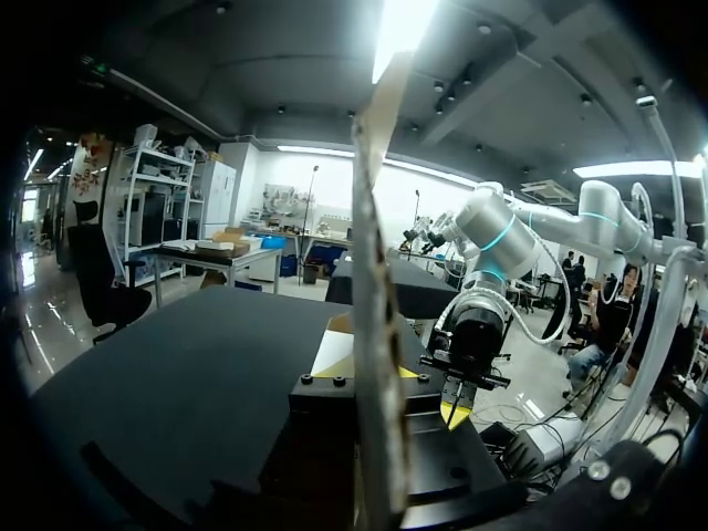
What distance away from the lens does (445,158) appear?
162.37 inches

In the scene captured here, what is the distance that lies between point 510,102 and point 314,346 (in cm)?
377.4

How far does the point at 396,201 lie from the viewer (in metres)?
4.626

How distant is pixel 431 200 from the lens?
470.3cm

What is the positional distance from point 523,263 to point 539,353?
2730 millimetres

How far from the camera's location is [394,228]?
467.9 cm

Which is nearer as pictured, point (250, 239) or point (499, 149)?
point (250, 239)

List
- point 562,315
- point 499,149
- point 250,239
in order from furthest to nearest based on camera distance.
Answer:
point 499,149, point 562,315, point 250,239

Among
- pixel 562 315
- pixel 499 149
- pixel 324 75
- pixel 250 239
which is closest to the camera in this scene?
pixel 250 239

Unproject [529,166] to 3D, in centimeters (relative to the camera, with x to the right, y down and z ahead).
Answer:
(377.8, -245.9, 393.0)

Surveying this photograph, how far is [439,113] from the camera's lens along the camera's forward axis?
2872 millimetres

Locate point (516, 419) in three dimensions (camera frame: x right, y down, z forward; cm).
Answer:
(103.2, 99.7, 109.9)

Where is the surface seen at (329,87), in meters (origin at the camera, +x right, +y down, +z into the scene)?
(-0.573, -3.011, 2.856)

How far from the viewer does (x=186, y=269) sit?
9.412 ft

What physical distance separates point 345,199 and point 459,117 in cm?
277.1

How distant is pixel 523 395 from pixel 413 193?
13.949ft

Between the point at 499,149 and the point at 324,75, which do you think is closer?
the point at 324,75

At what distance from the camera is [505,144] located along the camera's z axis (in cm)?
343.9

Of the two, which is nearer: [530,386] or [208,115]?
[530,386]

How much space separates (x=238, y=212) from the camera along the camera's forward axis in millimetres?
3998

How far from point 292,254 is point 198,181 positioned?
2.220 m

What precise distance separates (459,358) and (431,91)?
3708mm

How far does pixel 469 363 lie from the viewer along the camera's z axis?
28.9cm
